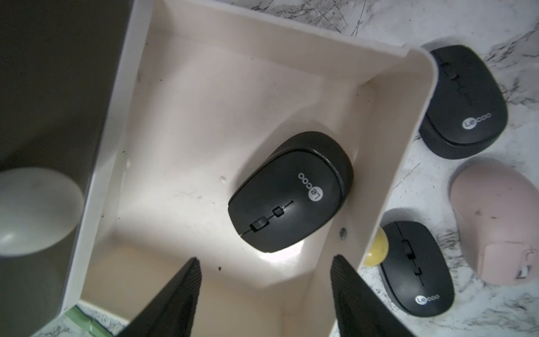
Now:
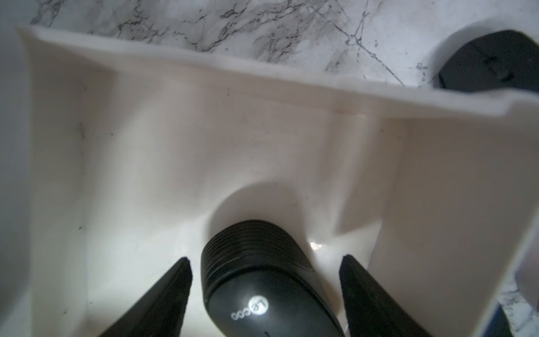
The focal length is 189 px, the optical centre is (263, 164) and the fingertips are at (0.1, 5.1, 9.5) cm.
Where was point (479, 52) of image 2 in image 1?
[438, 58]
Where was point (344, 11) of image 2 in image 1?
[344, 18]
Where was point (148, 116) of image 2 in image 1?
[191, 70]
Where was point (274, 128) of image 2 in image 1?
[283, 87]
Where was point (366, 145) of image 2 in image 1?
[346, 108]
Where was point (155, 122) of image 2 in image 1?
[197, 75]
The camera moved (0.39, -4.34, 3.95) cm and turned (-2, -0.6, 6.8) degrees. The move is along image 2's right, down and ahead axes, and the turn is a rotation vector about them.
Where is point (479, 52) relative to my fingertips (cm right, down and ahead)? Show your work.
Same point in image 1: (438, 58)
Lens distortion: small
Corrected for the turn = (438, 58) rotated by (2, 0.6, -6.8) degrees = (431, 27)
Disparity in x = 431 - 479 = -48 px
Pixels from centre = 431 - 263 = 168 px
Depth = (focal length * move right - pixels from centre * move ahead) / disparity = (189 * 0.39 - 168 * 3.95) / (-48) = (73.71 - 663.6) / (-48) = -589.89 / (-48) = 12.3 cm
Right of the camera ~ 14.1 cm
Down from the camera ~ -6.8 cm
Offset = (right, down, depth) - fingertips = (14.1, -6.8, 12.3) - (0.1, 5.1, 9.5) = (14.0, -11.9, 2.8) cm
Between the fingers? no
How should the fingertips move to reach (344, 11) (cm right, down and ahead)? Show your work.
Same point in image 1: (344, 18)
Lens distortion: small, but non-square pixels can throw off triangulation
Depth by eye ~ 15.0 cm
Right of the camera ~ 6.5 cm
Down from the camera ~ -11.3 cm
Offset = (right, down, depth) - fingertips = (6.5, -11.3, 15.0) - (0.1, 5.1, 9.5) = (6.4, -16.4, 5.5) cm
Between the fingers? no
